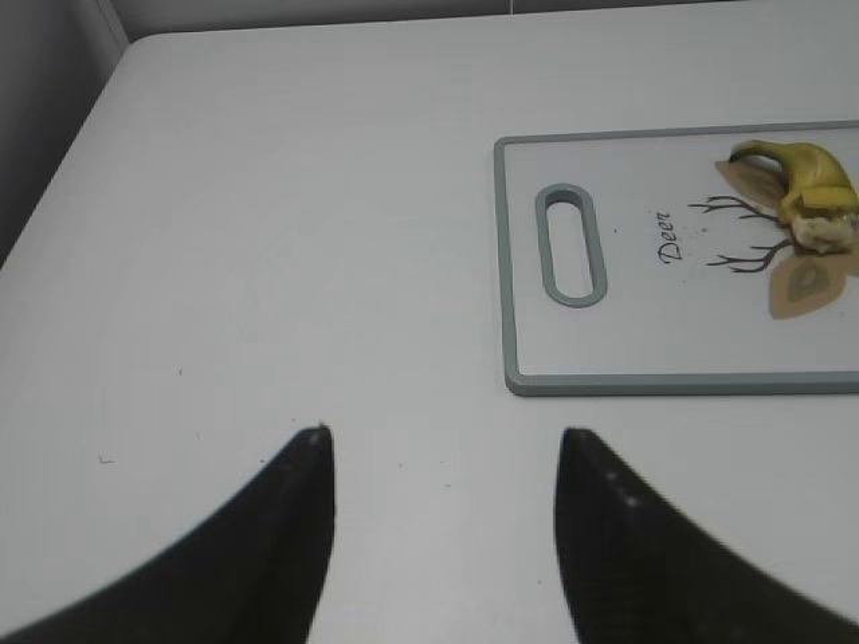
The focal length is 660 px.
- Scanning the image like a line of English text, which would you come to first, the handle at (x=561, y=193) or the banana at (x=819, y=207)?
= the handle
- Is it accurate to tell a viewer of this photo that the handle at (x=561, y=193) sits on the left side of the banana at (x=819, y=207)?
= yes
